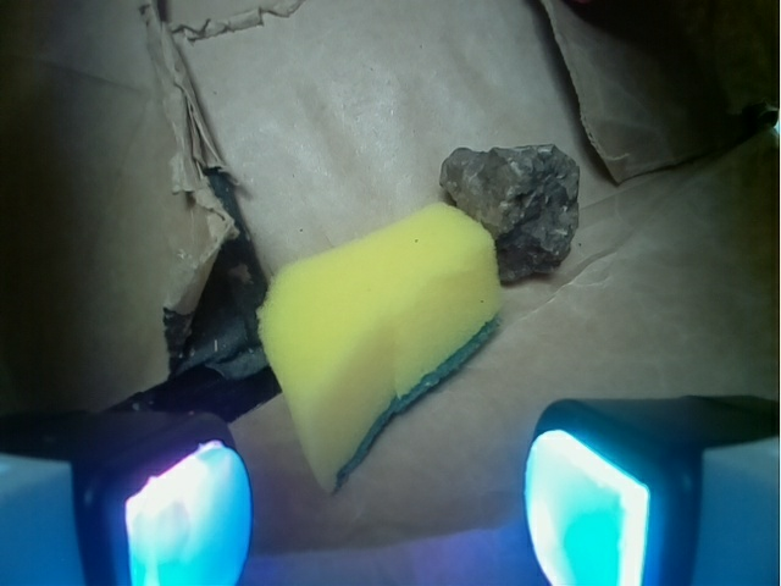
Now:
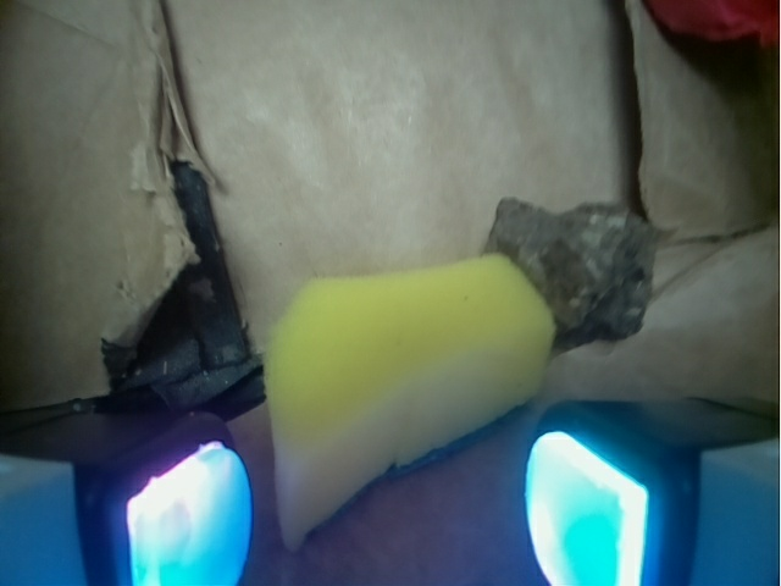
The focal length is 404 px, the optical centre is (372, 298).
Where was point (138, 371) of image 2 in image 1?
[192, 352]
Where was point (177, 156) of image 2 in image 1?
[207, 164]
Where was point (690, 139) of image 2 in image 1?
[622, 89]
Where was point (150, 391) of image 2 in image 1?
[204, 370]
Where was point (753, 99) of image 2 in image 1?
[670, 49]
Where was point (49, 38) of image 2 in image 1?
[83, 91]
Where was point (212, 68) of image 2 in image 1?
[226, 97]
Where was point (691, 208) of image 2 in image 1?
[638, 143]
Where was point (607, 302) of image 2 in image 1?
moved
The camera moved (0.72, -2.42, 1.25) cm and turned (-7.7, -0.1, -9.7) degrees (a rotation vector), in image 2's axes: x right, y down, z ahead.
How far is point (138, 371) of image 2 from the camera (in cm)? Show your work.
In image 1: (192, 352)
Lens distortion: small
With the camera's turn undone = (192, 352) rotated by (7.7, 0.1, 9.7) degrees = (192, 267)
Parallax in y = 267 - 371 = -104 px
Pixels from centre = 267 - 298 = -31 px
Depth = (focal length × move down - pixels from centre × move ahead) / parallax = (404 × (-2.42) - (-31) × 1.25) / (-104) = (-977.68 - (-38.75)) / (-104) = -938.93 / (-104) = 9.0 cm
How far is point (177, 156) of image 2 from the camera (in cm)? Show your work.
In image 1: (207, 164)
Lens distortion: small
With the camera's turn undone = (207, 164) rotated by (7.7, 0.1, 9.7) degrees = (229, 73)
Parallax in y = 73 - 156 = -83 px
Pixels from centre = 73 - 298 = -225 px
Depth = (focal length × move down - pixels from centre × move ahead) / parallax = (404 × (-2.42) - (-225) × 1.25) / (-83) = (-977.68 - (-281.25)) / (-83) = -696.43 / (-83) = 8.4 cm
